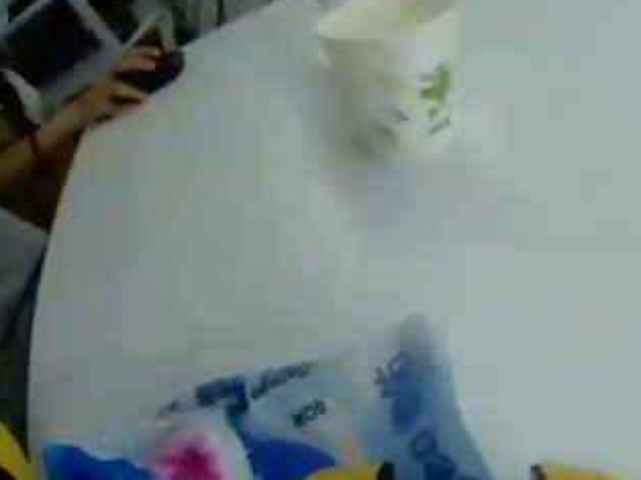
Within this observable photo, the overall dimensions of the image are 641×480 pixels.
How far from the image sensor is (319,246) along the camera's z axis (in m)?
0.215

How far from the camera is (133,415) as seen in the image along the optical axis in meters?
0.194

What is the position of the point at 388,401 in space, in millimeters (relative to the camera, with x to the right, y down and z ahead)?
(23, 59, 150)

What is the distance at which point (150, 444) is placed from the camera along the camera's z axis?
0.145 m

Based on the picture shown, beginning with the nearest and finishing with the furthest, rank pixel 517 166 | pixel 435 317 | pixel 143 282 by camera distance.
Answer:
pixel 435 317, pixel 517 166, pixel 143 282

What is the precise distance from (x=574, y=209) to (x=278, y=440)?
0.537ft

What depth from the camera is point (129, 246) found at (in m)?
0.281

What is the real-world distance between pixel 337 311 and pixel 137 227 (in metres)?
0.180

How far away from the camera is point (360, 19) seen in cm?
21.5

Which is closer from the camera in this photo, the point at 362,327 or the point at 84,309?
the point at 362,327

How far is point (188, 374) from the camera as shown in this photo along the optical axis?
0.641ft

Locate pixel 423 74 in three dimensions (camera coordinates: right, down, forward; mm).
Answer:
(45, -80, 194)

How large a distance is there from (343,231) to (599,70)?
21.1 centimetres

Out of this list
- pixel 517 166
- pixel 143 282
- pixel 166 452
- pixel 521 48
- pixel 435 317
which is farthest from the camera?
pixel 521 48

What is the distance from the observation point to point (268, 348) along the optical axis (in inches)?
7.39

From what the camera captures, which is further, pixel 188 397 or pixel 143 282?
pixel 143 282

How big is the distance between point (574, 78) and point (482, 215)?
142 millimetres

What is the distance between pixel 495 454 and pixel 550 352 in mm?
44

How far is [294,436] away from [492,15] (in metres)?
0.367

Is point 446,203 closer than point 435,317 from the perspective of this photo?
No

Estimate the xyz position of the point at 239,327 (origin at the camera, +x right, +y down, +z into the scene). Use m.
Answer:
(-0.040, 0.040, 0.201)

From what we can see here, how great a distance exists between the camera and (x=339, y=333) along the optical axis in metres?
0.179

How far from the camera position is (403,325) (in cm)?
17.1
